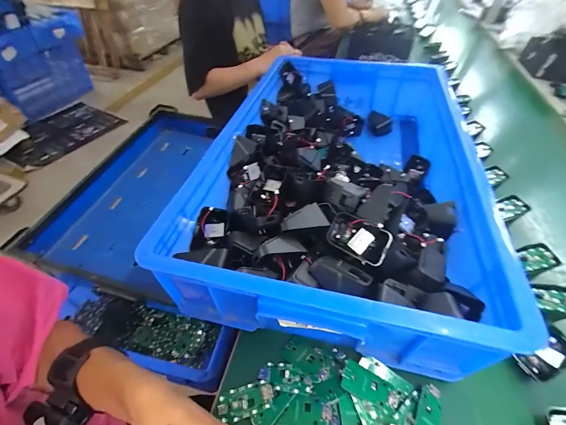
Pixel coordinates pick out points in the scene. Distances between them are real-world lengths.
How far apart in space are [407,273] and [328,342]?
0.136m

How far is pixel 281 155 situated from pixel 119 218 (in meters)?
0.531

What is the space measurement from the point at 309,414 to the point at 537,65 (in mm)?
1443

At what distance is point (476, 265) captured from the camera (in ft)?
1.066

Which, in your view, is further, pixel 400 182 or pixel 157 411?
pixel 400 182

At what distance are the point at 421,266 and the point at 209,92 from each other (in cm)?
96.7

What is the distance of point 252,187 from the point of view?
43.2 cm

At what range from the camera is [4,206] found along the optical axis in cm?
143.0

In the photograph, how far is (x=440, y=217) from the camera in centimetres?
37.6

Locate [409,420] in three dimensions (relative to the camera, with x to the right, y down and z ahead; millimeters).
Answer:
(137, 226, 301)

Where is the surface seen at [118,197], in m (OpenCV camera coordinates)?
(-0.474, -0.043, 0.798)

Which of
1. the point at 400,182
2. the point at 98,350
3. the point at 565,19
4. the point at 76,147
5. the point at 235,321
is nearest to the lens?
the point at 98,350

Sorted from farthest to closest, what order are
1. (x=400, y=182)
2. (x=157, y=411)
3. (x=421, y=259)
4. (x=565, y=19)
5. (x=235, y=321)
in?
(x=565, y=19), (x=400, y=182), (x=235, y=321), (x=421, y=259), (x=157, y=411)

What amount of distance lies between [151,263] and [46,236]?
60.1 cm

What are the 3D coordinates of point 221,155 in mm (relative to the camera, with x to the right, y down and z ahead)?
(-98, -91, 443)

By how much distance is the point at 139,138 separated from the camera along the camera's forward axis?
3.104 feet

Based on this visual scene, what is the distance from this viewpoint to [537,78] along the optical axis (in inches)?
40.47

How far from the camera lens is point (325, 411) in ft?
0.984

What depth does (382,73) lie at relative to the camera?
2.351ft

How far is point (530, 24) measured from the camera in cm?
132.4

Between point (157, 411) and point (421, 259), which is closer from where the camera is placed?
point (157, 411)

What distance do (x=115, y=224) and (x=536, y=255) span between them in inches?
36.00
